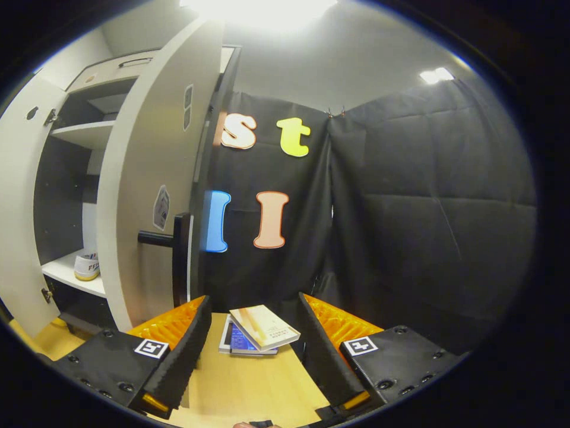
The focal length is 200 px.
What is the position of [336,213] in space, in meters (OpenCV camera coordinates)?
(0.265, -0.006, 0.943)

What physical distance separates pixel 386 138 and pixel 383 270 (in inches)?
22.98

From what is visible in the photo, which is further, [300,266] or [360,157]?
[300,266]

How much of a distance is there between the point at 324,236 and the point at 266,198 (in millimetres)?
372

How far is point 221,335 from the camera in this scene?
570mm

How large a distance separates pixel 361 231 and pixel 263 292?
569mm

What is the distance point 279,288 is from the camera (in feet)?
3.069

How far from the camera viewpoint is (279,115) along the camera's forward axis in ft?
3.178

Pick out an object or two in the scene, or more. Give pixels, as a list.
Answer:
- wooden floor (250,380)

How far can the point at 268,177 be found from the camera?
882 mm

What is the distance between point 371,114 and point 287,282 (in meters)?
1.055

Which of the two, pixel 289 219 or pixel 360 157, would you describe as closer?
pixel 360 157

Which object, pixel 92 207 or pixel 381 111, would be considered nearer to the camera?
pixel 92 207

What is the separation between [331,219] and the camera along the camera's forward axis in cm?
97.1

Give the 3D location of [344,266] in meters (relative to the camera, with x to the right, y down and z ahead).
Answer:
(0.290, 0.275, 0.842)

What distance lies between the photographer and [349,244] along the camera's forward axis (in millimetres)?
836

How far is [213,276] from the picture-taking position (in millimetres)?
749

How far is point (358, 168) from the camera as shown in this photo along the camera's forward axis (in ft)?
2.628
